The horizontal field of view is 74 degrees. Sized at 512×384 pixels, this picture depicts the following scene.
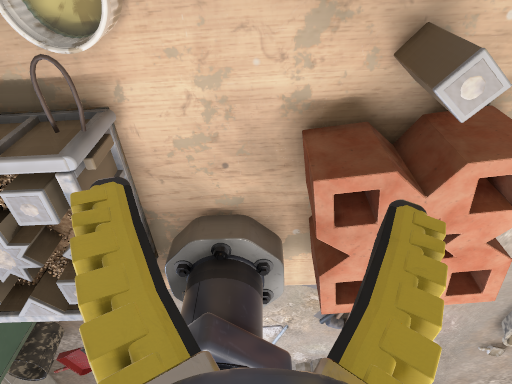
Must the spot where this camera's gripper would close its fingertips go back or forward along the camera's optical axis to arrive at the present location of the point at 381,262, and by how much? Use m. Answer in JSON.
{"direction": "back", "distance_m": 0.022}

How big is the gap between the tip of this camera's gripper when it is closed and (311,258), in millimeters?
397

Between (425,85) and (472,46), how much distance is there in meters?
0.041

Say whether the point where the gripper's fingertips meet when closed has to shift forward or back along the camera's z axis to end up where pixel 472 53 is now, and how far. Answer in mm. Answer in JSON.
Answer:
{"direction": "forward", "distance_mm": 118}

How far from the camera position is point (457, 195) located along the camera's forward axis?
0.305 meters

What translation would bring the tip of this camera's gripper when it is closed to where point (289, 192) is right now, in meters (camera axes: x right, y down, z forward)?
(0.041, -0.011, 0.308)

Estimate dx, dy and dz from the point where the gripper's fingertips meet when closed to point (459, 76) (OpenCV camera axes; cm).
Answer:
(14.3, -9.4, 12.1)

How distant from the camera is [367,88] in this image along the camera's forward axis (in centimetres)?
35.0

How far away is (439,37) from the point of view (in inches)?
11.11

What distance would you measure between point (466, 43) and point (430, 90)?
0.127 feet

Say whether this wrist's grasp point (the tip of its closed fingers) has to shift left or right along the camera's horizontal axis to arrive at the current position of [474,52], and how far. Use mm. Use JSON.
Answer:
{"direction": "right", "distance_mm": 151}

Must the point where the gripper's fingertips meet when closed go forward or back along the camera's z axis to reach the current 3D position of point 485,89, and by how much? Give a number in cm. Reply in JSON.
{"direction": "forward", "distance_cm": 12.6}

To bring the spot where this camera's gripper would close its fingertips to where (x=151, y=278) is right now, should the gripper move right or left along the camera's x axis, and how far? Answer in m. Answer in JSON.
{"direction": "left", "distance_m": 0.028}

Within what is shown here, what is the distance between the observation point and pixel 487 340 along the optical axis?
2.217 metres

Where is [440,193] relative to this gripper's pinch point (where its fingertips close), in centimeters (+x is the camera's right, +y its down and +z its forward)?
(16.3, -1.0, 18.2)

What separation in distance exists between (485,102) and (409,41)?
3.96 inches

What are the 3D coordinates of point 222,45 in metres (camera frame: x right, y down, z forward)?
(-0.032, -0.140, 0.327)

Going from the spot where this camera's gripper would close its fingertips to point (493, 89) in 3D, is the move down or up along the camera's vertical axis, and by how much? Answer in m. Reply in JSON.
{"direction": "up", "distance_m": 0.086}

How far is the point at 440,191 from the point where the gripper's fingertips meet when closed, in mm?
243

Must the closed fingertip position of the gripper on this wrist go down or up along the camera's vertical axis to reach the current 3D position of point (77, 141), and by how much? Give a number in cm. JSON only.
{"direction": "up", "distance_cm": 5.6}
